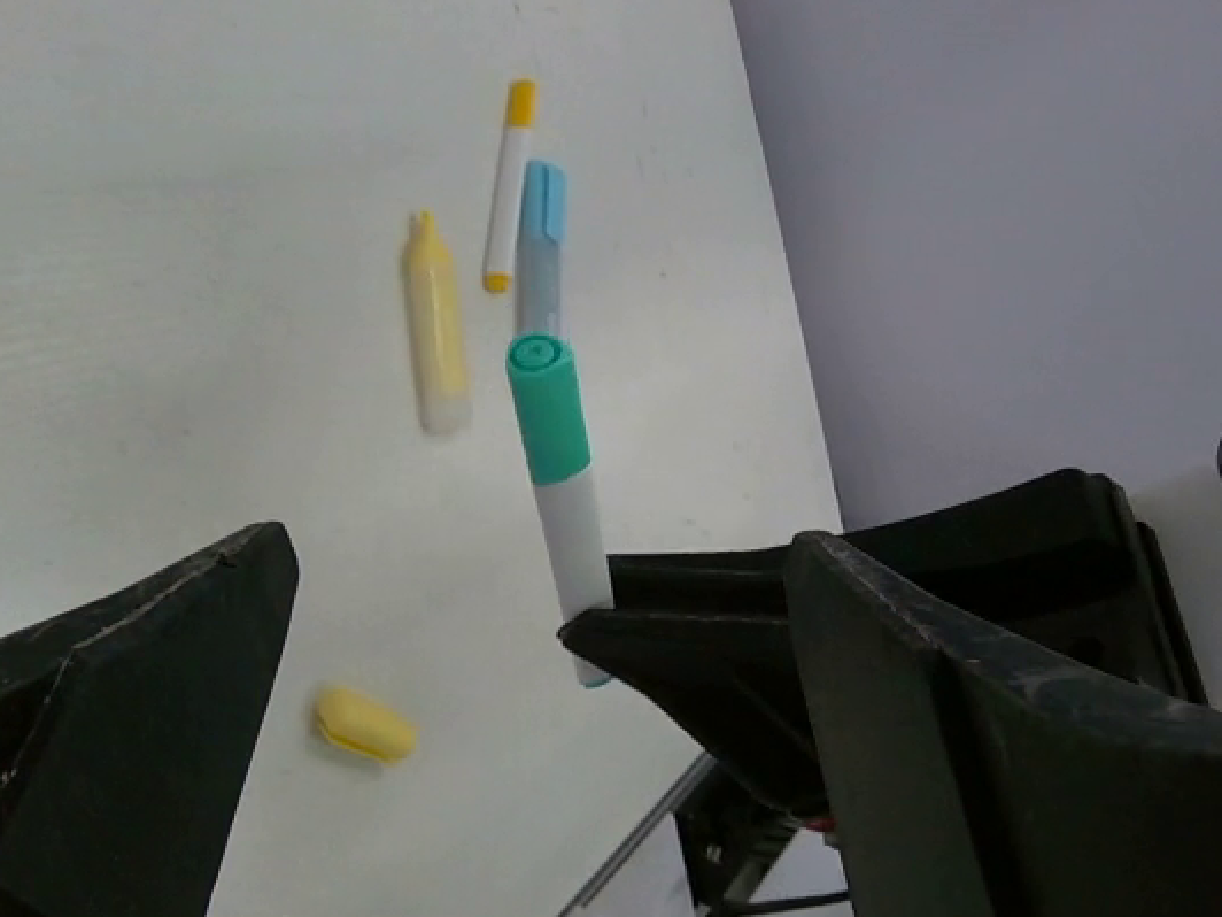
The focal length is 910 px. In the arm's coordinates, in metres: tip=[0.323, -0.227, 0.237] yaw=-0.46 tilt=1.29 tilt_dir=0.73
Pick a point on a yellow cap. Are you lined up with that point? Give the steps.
Yellow cap: pixel (522, 93)
Spot straight below the gripper: (14, 588)
Gap right in the image ≈ 0.211 m
Gap up in the image ≈ 0.274 m
Image right, in the arm's axes = (cos(yaw), sin(yaw)) = (cos(-0.46), sin(-0.46)) = (0.896, -0.444)
Image up, in the arm's axes = (-sin(yaw), cos(yaw)) = (0.444, 0.896)
Move = gap right × image right + gap up × image up = 0.211 × (0.896, -0.444) + 0.274 × (0.444, 0.896) = (0.311, 0.152) m
Goal = tip + move = (0.323, -0.227) + (0.311, 0.152) = (0.634, -0.075) m
Distance to move = √(0.311² + 0.152²) = 0.346 m
Lined up (within 0.02 m)? 0.346 ≥ 0.02, so no
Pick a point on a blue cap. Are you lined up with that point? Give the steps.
Blue cap: pixel (543, 217)
Spot straight below the gripper: (14, 588)
Gap right in the image ≈ 0.223 m
Gap up in the image ≈ 0.204 m
Image right, in the arm's axes = (cos(yaw), sin(yaw)) = (cos(-0.46), sin(-0.46)) = (0.896, -0.444)
Image up, in the arm's axes = (-sin(yaw), cos(yaw)) = (0.444, 0.896)
Move = gap right × image right + gap up × image up = 0.223 × (0.896, -0.444) + 0.204 × (0.444, 0.896) = (0.290, 0.084) m
Goal = tip + move = (0.323, -0.227) + (0.290, 0.084) = (0.613, -0.143) m
Distance to move = √(0.290² + 0.084²) = 0.302 m
Lined up (within 0.02 m)? 0.302 ≥ 0.02, so no
